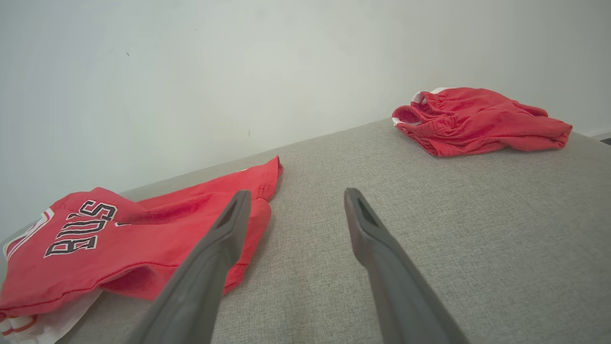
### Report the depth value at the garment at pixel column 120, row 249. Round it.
24cm.

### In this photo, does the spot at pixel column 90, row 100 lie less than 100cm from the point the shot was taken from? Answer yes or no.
Yes.

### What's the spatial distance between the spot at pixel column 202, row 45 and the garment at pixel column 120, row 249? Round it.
46cm.

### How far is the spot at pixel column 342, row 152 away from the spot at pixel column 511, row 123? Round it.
20cm.

